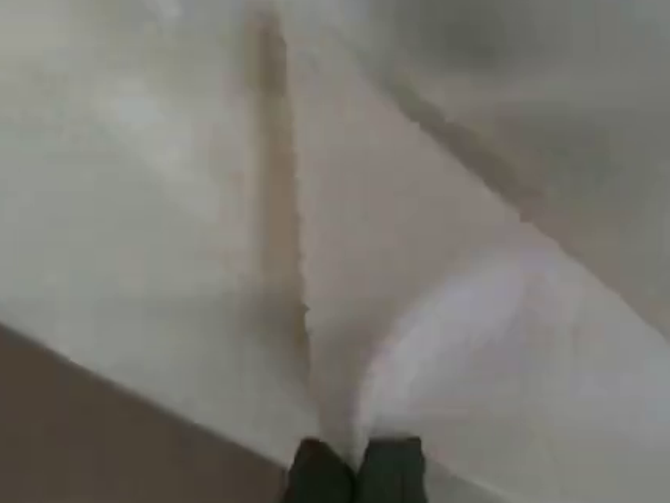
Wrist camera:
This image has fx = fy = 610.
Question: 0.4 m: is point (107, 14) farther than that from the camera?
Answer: No

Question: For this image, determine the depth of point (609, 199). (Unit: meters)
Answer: 0.197 m

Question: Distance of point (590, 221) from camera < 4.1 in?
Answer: No

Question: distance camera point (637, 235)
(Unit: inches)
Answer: 7.9 in

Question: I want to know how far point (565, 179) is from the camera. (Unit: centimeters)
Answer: 19.7 cm

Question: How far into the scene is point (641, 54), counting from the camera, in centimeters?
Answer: 17.6 cm

